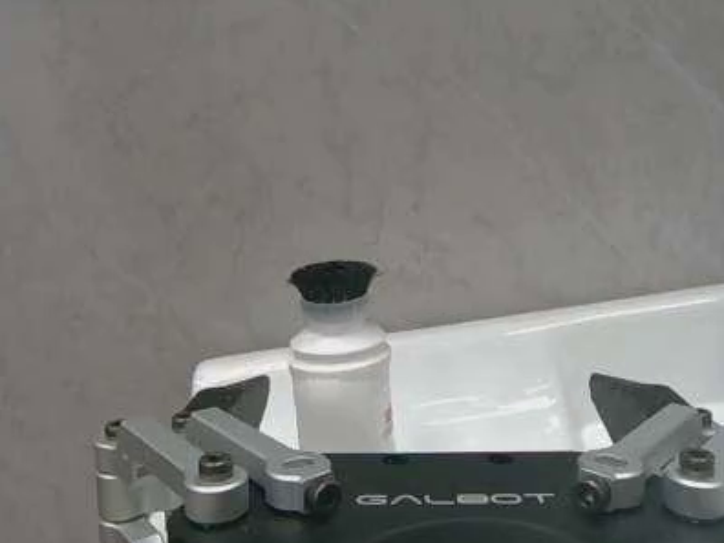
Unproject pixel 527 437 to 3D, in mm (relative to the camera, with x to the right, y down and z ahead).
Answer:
(90, 90, 394)

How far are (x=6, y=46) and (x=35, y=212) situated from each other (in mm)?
95

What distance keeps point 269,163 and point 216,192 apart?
0.116 ft

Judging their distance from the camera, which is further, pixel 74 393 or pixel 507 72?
pixel 74 393

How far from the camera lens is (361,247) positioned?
429 mm

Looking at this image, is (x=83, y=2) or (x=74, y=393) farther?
(x=74, y=393)

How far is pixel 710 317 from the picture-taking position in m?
0.417

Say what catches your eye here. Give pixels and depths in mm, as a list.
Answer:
- white bottle (340,366): 260 mm

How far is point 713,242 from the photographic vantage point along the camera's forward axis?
43.0 centimetres

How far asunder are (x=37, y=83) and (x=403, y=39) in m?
0.210

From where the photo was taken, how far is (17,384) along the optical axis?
44.6cm

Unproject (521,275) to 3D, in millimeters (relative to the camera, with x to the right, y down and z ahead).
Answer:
(97, 2, 432)

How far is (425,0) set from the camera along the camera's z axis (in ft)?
1.309

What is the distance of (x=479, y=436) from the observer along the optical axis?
15.53 inches

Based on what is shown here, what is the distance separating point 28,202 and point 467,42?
27.0 centimetres

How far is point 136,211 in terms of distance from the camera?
42.4cm

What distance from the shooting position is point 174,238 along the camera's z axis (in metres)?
0.427
